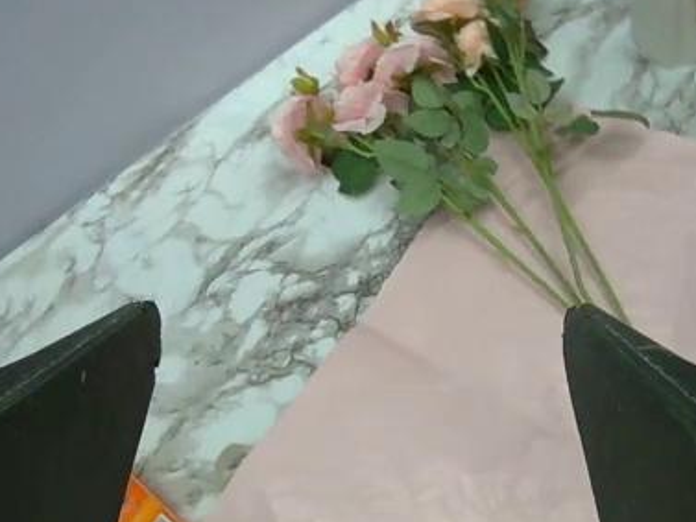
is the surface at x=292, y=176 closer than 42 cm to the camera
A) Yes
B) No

B) No

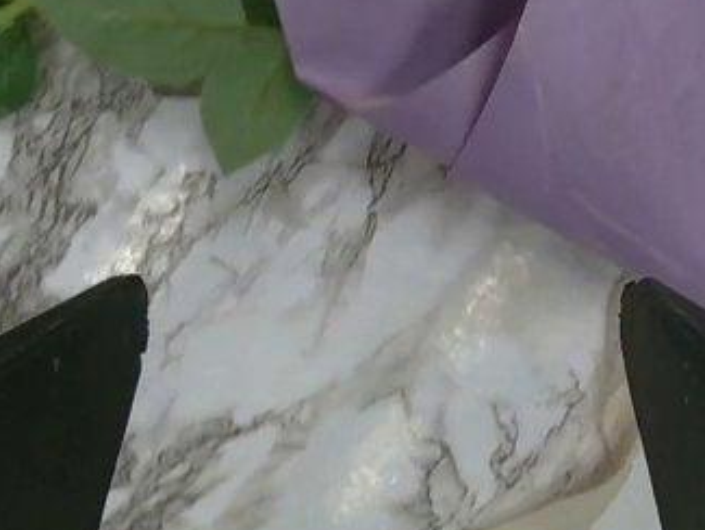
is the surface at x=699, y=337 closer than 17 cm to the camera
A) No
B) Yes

B) Yes

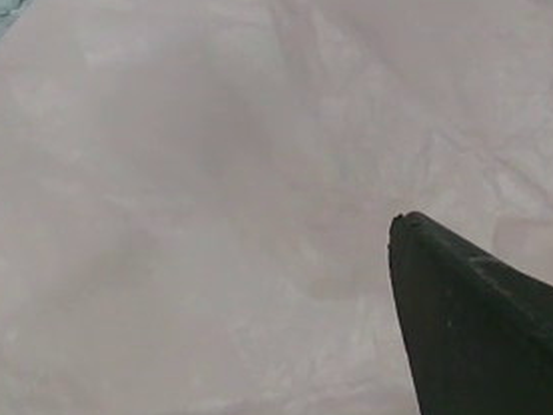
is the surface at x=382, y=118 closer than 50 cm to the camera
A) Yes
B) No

A) Yes

